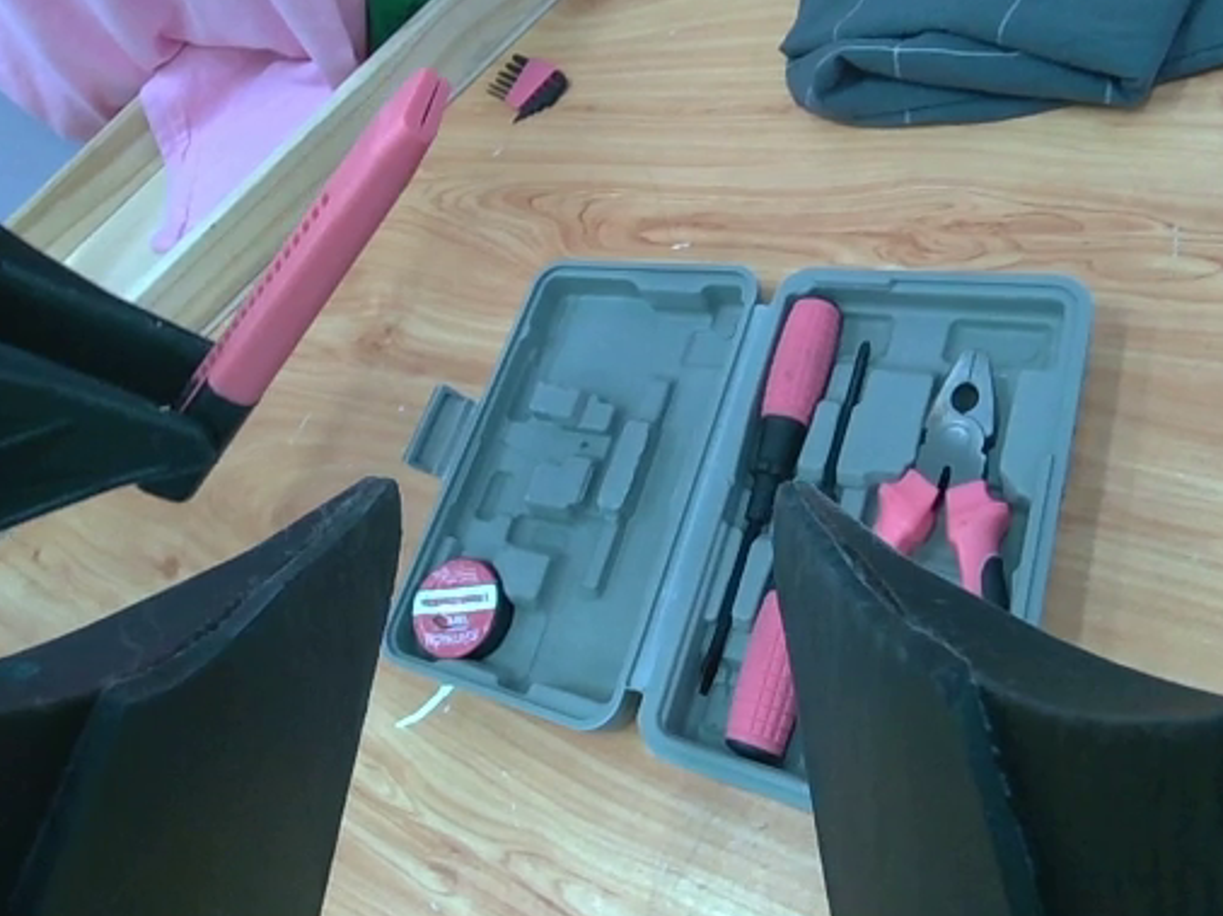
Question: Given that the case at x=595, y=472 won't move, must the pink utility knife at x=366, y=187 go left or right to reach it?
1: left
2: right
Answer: 2

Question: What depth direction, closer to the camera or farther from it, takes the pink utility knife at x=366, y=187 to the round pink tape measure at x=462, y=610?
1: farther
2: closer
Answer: 1

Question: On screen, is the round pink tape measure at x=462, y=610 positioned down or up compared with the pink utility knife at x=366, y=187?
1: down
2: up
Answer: 1

